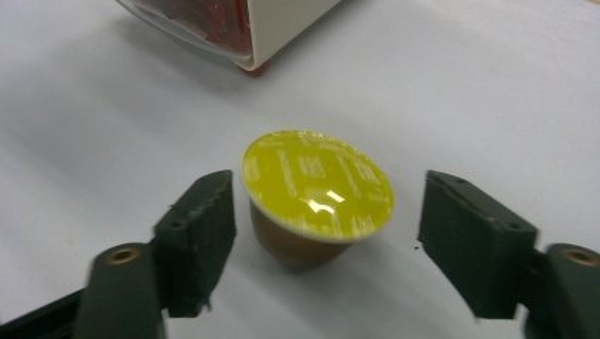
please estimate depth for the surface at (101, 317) 4.8 centimetres
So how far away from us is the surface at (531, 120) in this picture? 17.0 centimetres
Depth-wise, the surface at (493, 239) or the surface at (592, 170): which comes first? the surface at (493, 239)
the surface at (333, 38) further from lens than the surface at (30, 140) yes
